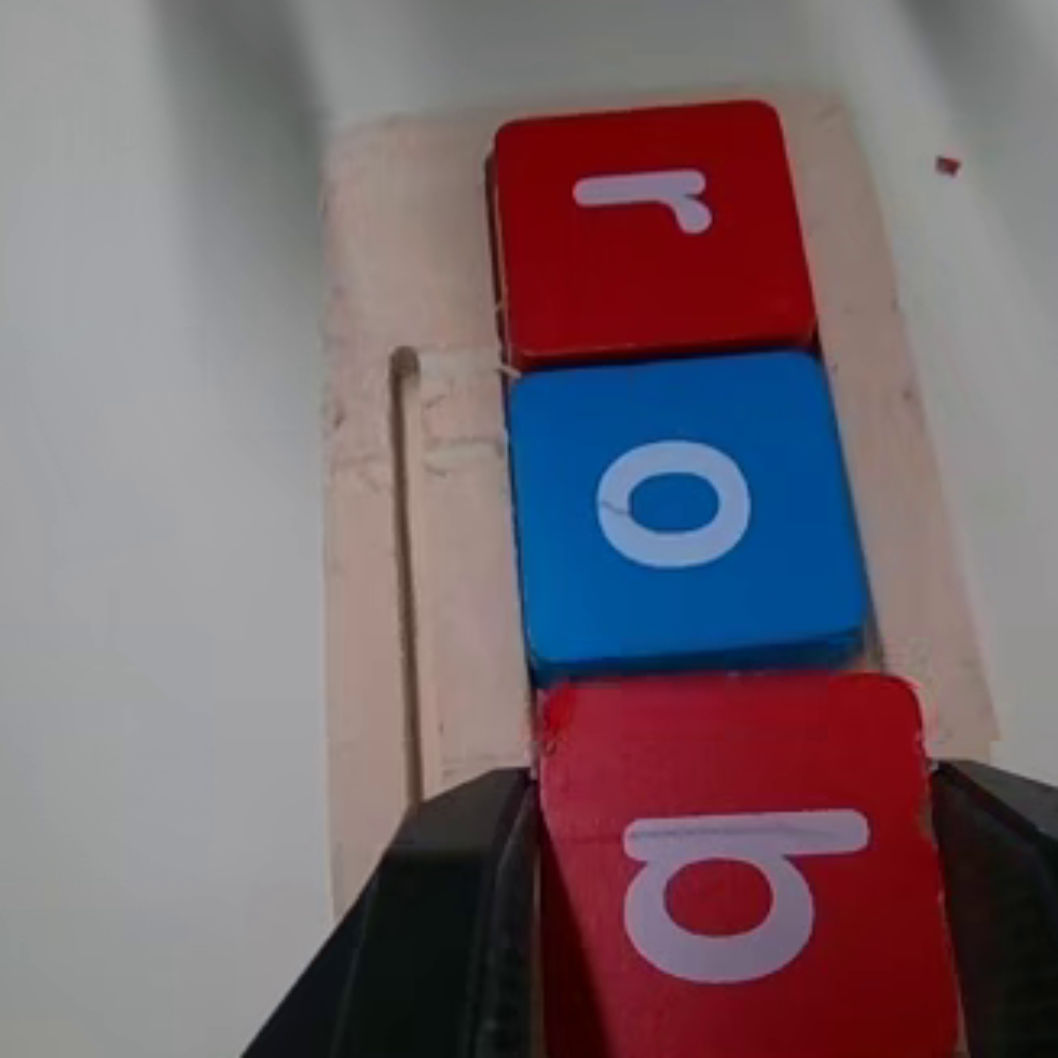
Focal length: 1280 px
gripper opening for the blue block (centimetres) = 2.8
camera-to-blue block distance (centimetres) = 10.9
